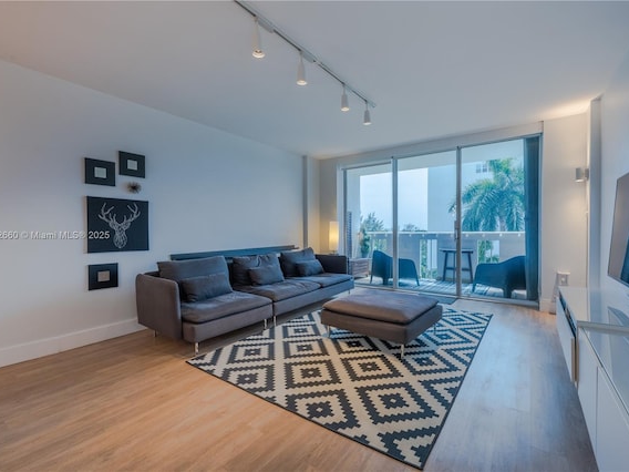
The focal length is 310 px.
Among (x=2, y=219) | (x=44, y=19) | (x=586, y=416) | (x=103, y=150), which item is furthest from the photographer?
(x=103, y=150)

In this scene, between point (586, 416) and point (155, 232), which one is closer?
point (586, 416)

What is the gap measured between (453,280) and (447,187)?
1556 millimetres

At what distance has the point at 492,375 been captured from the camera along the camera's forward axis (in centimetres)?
239

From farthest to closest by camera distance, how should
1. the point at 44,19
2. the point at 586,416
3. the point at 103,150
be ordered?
the point at 103,150, the point at 44,19, the point at 586,416

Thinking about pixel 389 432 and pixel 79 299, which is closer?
pixel 389 432

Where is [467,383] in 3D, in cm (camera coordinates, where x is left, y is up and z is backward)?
(-115, -110, -226)

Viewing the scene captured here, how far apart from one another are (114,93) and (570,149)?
18.1ft

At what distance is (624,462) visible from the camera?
3.05ft

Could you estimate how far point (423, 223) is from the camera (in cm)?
535

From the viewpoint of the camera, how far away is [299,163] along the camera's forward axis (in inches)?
238

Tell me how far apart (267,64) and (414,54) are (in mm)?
1252

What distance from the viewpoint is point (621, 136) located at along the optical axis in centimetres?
263

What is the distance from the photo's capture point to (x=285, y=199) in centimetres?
572

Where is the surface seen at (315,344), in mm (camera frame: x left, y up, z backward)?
(-10, -1090, -3100)

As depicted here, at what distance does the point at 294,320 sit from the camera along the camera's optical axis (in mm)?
3883

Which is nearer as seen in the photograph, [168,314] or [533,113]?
[168,314]

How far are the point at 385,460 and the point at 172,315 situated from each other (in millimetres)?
2218

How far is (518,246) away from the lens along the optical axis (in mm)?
4495

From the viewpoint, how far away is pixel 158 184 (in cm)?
383

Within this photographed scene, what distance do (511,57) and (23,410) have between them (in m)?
4.48

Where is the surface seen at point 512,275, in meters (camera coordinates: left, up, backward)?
(-3.00, -0.60, -4.57)

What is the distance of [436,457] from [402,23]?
2682 millimetres
